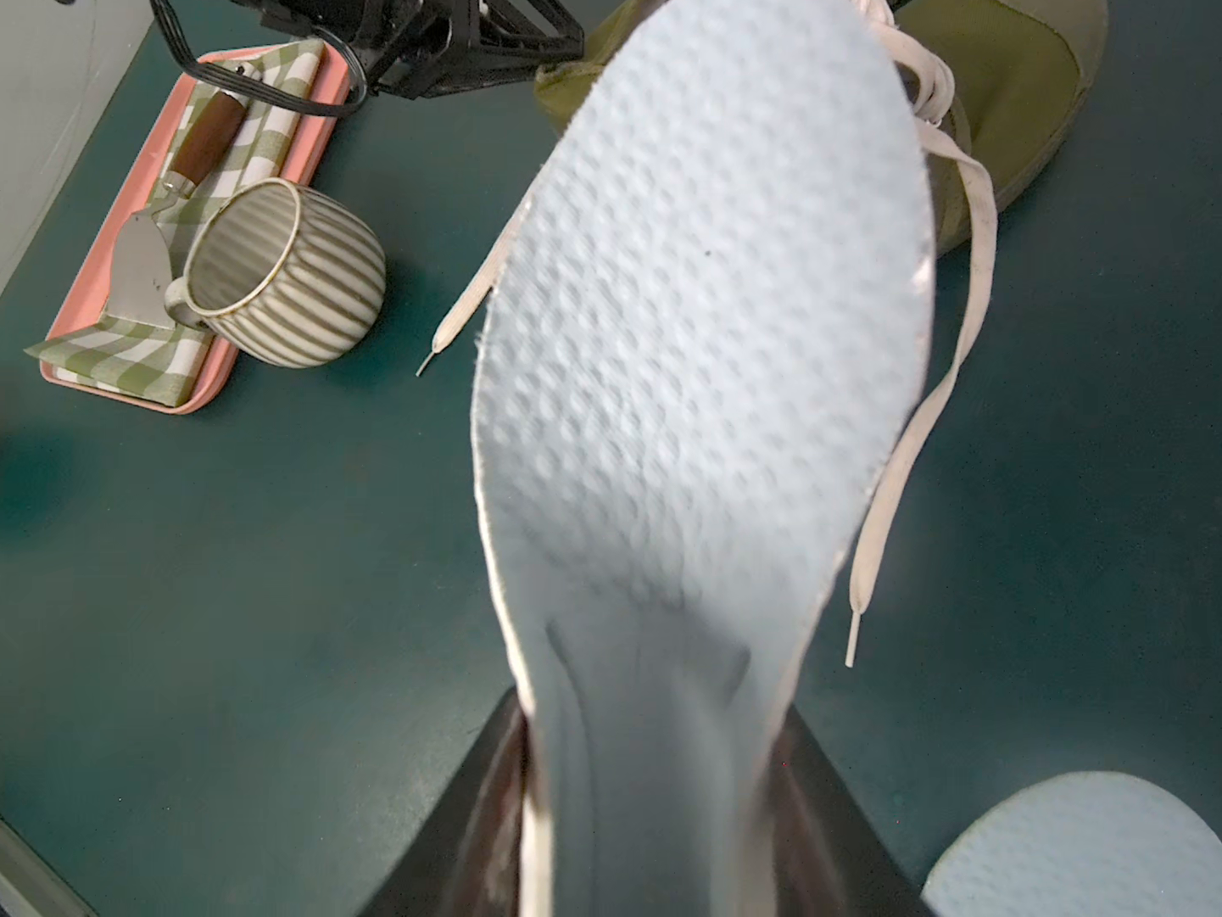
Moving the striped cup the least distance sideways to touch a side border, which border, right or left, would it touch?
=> left
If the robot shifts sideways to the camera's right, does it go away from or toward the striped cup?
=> away from
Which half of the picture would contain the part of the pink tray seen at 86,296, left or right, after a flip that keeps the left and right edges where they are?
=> left
